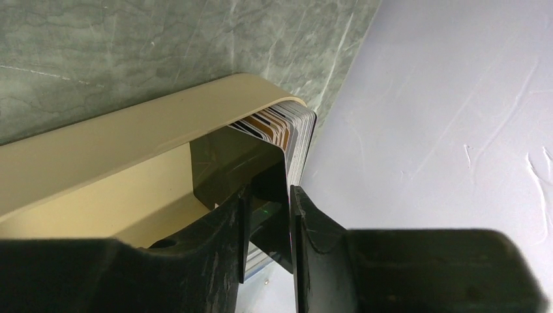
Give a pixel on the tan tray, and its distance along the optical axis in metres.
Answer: (130, 137), 0.123 m
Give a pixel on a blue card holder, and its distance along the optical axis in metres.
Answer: No blue card holder in view, so I can't say.
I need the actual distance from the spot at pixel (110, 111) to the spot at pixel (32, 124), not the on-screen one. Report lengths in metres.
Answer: Roughly 0.030 m.
